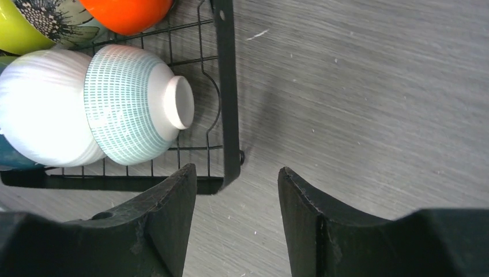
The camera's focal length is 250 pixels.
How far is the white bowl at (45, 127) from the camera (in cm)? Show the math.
Physical size: about 10.3 cm
Edge pixels: (39, 50), (56, 166)
Apparent size = sqrt((56 - 39)^2 + (166 - 50)^2) = 117 px
Distance from the camera = focal length * physical size / apparent size = 250 * 10.3 / 117 = 22.0 cm
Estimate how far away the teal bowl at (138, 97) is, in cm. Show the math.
Physical size: about 9.0 cm
Edge pixels: (90, 63), (172, 142)
Apparent size = sqrt((172 - 90)^2 + (142 - 63)^2) = 114 px
Distance from the camera = focal length * physical size / apparent size = 250 * 9.0 / 114 = 19.7 cm
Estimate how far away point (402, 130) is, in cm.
22.7
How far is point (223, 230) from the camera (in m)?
0.293
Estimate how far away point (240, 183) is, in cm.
28.0
